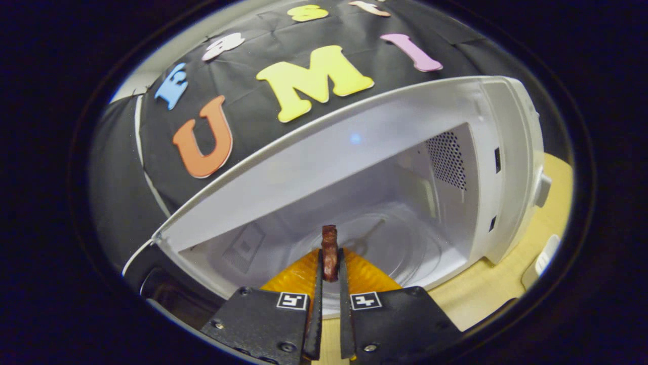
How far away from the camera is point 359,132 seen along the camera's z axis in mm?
67

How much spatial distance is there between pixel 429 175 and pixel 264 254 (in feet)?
0.964

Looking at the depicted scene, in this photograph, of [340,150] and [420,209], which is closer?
[340,150]

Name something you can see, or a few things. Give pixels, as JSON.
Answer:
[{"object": "glass turntable", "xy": [405, 244]}, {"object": "open microwave oven", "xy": [486, 168]}]

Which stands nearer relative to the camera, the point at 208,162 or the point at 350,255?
the point at 350,255

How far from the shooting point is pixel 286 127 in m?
0.498

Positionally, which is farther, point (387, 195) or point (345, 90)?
point (345, 90)

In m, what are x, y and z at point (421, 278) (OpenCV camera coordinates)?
(0.121, 0.133, 0.145)

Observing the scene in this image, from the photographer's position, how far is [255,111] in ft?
1.553

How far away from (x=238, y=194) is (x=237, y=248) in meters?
0.190

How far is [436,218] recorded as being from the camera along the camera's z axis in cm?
17.9

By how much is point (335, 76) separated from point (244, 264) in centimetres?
63.9

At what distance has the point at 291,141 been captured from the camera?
67mm

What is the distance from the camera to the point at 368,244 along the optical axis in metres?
0.257

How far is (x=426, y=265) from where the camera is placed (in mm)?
159

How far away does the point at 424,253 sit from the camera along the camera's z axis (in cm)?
17.9

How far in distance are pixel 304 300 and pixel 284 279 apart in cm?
3.1

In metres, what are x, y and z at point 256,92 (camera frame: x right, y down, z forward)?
(-0.253, -0.384, 0.455)
